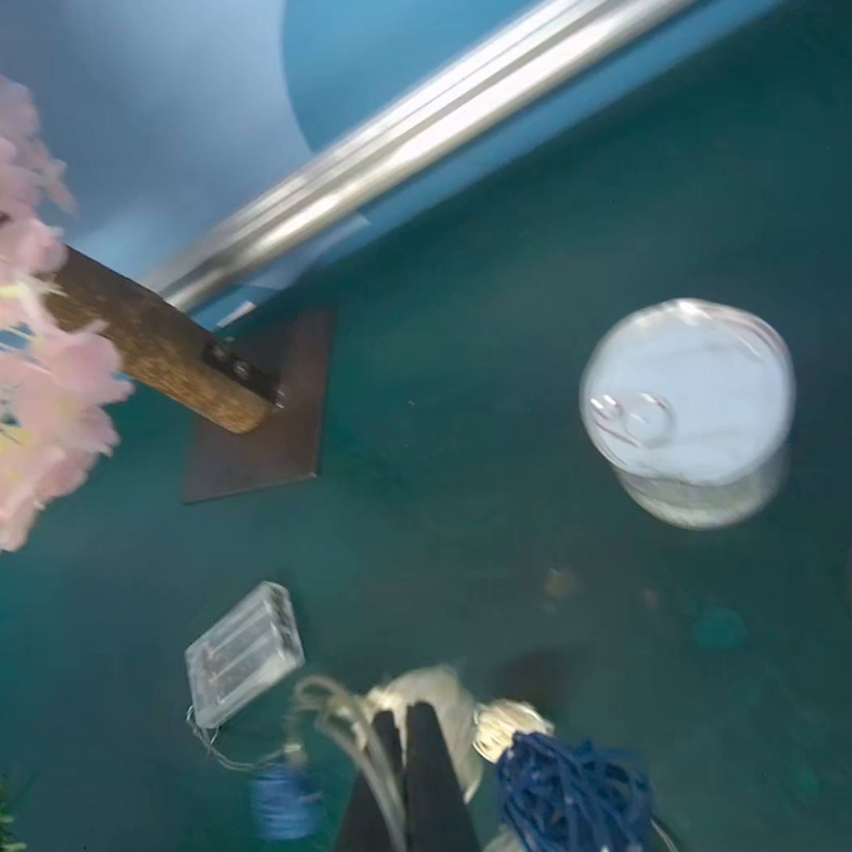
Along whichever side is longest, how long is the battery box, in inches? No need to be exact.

4 inches

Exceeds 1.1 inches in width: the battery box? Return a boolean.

true

